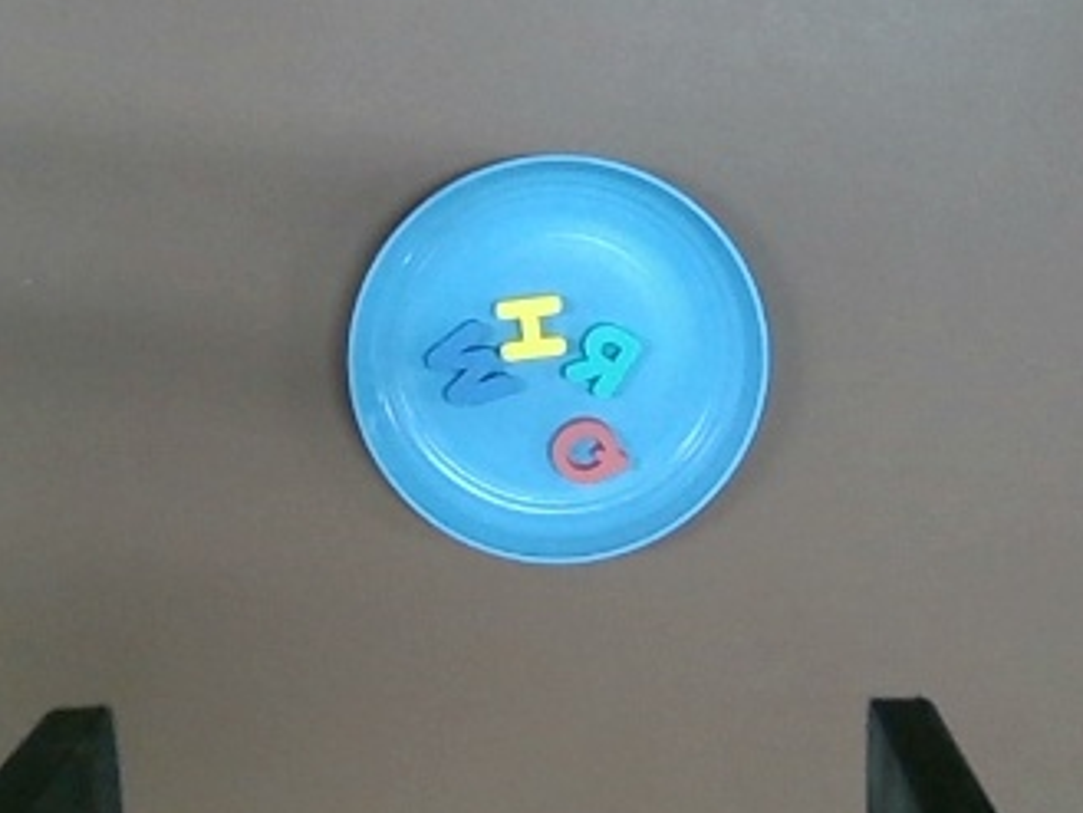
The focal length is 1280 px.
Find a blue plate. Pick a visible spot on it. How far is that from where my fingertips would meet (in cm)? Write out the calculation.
Where the fingertips would meet: at (496, 719), depth ~ 16.4 cm
Blue plate: at (561, 334), depth ~ 61.0 cm
Forward = object depth - fingertip depth = 61.0 - 16.4 = 44.6 cm
Right of the fingertips ~ 0.2 cm
Down from the fingertips ~ -2.2 cm
Total distance = sqrt(forward**2 + right**2 + down**2) = sqrt(44.6**2 + 0.2**2 + (-2.2)**2) = 44.7 cm
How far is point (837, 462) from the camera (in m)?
0.632
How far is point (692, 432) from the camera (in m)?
0.619
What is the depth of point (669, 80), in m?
0.599
